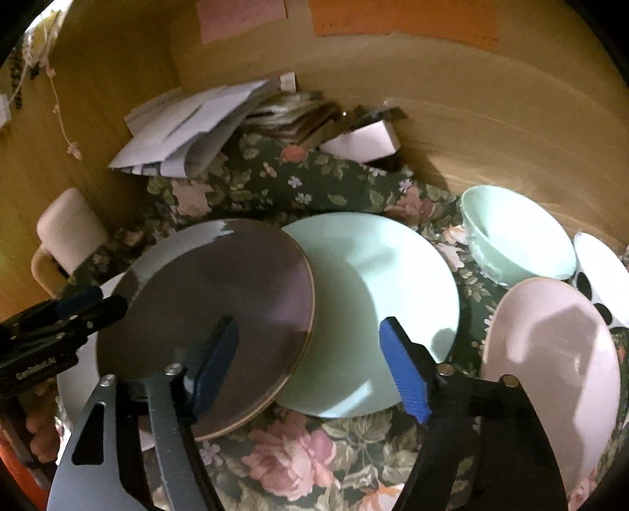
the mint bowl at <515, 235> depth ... 20.5 cm.
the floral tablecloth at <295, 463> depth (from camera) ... 11.1 cm.
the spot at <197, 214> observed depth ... 25.5 cm.
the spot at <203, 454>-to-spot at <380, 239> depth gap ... 10.8 cm.
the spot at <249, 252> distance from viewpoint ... 20.3 cm.
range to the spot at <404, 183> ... 20.8 cm.
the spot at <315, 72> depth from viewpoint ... 22.8 cm.
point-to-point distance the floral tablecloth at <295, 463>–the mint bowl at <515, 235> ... 30.8 cm.
